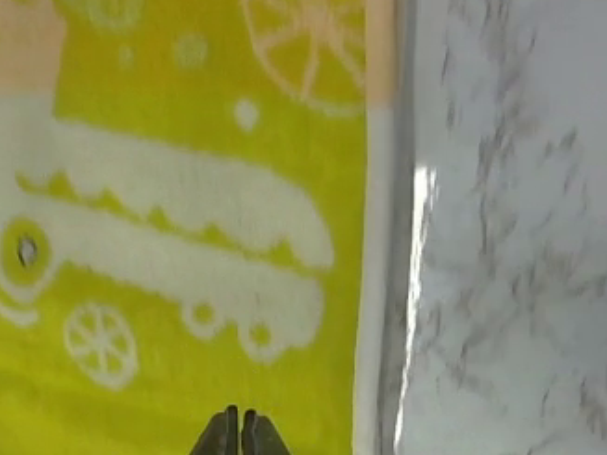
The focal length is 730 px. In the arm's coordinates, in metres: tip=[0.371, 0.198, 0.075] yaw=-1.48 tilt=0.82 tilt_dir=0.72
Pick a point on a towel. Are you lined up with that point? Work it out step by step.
Towel: at (123, 101)
Spot straight below the gripper: (366, 358)
Error right in the picture ≈ -0.081 m
Error up in the picture ≈ 0.073 m
Picture right, in the arm's axes = (cos(yaw), sin(yaw)) = (cos(-1.48), sin(-1.48)) = (0.091, -0.996)
Picture up, in the arm's axes = (-sin(yaw), cos(yaw)) = (0.996, 0.091)
Move = error right × picture right + error up × picture up = -0.081 × (0.091, -0.996) + 0.073 × (0.996, 0.091) = (0.065, 0.087) m
New position = tip + move = (0.371, 0.198) + (0.065, 0.087) = (0.436, 0.285) m
Distance to move = √(0.065² + 0.087²) = 0.109 m
Lined up (within 0.02 m)? 0.109 ≥ 0.02, so no
